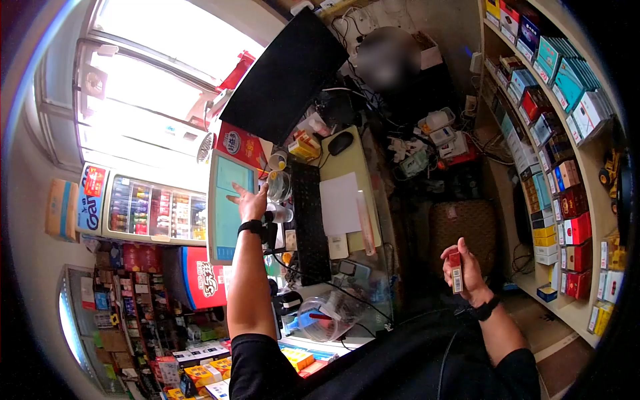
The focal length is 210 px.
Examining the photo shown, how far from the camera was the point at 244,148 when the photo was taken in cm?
78.6

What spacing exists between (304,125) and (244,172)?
31.6 cm

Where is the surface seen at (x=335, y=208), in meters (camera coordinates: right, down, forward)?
(0.056, 0.034, 0.747)

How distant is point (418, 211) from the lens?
137.6cm

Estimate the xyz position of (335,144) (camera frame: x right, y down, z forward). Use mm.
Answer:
(62, -219, 792)

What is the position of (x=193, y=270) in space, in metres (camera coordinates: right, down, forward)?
(-1.346, 0.755, 1.787)

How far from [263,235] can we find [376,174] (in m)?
0.638

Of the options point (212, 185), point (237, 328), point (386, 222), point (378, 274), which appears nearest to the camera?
point (237, 328)

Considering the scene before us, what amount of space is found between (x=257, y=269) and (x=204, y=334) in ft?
9.924

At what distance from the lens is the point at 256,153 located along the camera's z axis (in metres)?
0.838

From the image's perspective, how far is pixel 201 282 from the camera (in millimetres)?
1783

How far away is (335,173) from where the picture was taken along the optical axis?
0.788 meters

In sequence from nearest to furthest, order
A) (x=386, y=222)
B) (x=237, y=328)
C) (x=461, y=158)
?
(x=237, y=328)
(x=386, y=222)
(x=461, y=158)

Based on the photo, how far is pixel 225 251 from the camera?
0.560 m

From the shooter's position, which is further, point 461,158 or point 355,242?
point 461,158

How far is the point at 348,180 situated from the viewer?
739 mm

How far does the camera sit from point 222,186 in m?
0.620

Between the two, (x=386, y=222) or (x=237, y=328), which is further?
(x=386, y=222)

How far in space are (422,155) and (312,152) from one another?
25.73 inches

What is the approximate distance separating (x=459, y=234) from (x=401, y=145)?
0.608 meters

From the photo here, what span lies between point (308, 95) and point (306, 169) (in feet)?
1.099

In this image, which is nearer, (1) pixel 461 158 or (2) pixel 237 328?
(2) pixel 237 328

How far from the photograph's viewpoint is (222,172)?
636 millimetres
